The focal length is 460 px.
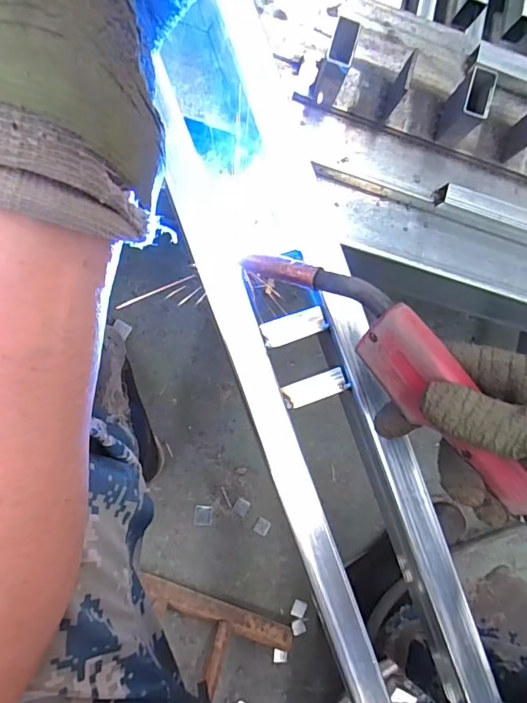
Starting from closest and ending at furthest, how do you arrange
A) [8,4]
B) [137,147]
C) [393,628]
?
1. [8,4]
2. [137,147]
3. [393,628]

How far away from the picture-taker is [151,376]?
2.283 feet

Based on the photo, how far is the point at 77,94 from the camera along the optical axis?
0.124m

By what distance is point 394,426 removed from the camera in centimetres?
31.1

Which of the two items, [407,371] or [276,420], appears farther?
[276,420]

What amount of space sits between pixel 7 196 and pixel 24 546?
4.91 inches

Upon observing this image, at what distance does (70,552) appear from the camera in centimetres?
19.3

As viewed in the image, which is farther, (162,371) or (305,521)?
(162,371)

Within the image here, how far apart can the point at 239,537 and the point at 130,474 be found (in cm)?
45.3

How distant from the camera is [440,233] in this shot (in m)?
0.449

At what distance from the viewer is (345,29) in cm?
36.6

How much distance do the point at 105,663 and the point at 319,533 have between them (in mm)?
167

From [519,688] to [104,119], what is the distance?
547 mm

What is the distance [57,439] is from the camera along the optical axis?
0.564ft

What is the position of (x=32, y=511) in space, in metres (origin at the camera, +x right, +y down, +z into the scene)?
(-0.085, 0.059, 0.171)

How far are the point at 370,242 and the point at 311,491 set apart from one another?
0.236m

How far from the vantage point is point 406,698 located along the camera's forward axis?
27.25 inches

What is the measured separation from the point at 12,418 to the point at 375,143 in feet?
1.255

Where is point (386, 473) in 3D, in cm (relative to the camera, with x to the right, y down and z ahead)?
(9.7, 9.7, 36.8)

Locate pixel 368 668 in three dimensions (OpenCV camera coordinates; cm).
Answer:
(8.2, 24.8, 36.3)

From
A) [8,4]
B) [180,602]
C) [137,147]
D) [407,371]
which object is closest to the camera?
[8,4]

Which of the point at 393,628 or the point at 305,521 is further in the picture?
the point at 393,628

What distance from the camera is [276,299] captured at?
1.185 ft
